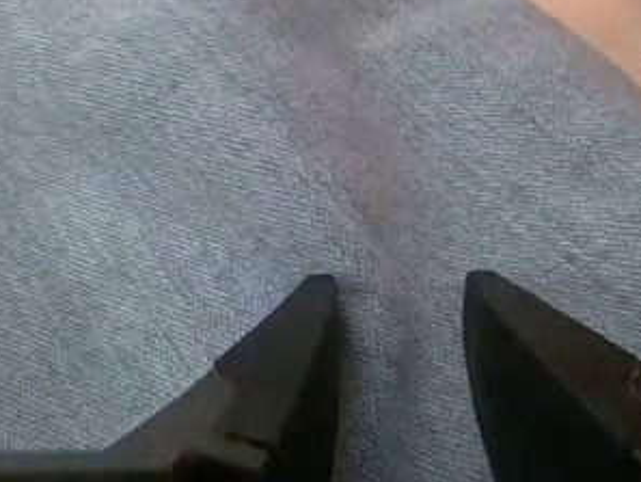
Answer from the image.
<question>Which one is more in the foreground, point <501, 344> or point <281, 221>?</question>
<answer>point <501, 344></answer>
<question>How much distance separates the camera from point <503, 100> in m? A rough figure will do. Number only.</question>
<answer>0.13</answer>
<question>Say the depth of point <389, 392>. Give it in m. A rough figure will do. Number only.</question>
<answer>0.11</answer>
<question>Tell me the distance from the viewpoint to point <614, 1>. Give it in m. A rough figure will do. Number only.</question>
<answer>0.17</answer>
<question>how far is point <503, 100> from point <240, 318> in real life
Give it in m. A rough figure will do. Number only.</question>
<answer>0.06</answer>
<question>what is distance of point <424, 454> to the camera
Give it in m. A rough figure will do. Number only.</question>
<answer>0.11</answer>
